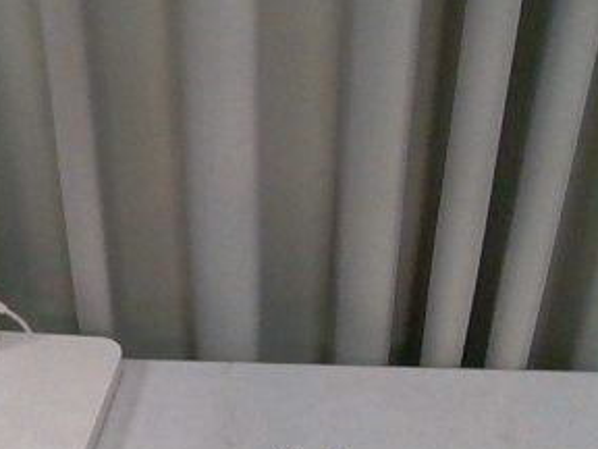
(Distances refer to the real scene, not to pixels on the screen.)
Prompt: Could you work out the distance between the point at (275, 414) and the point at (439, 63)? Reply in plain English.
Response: The point at (439, 63) lies at a distance from the point at (275, 414) of about 24.5 cm.

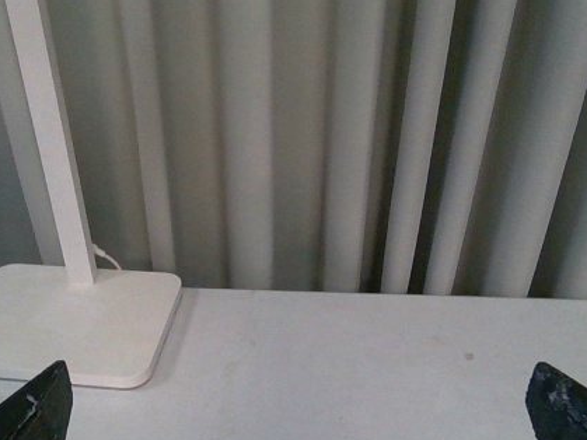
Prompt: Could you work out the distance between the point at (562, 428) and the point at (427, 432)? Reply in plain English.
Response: The point at (427, 432) lies at a distance from the point at (562, 428) of about 35.9 cm.

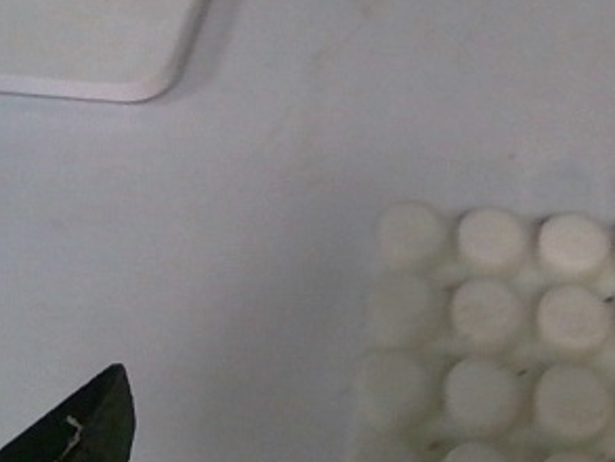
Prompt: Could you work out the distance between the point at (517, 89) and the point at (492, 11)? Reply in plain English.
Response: The point at (492, 11) lies at a distance from the point at (517, 89) of about 5.2 cm.

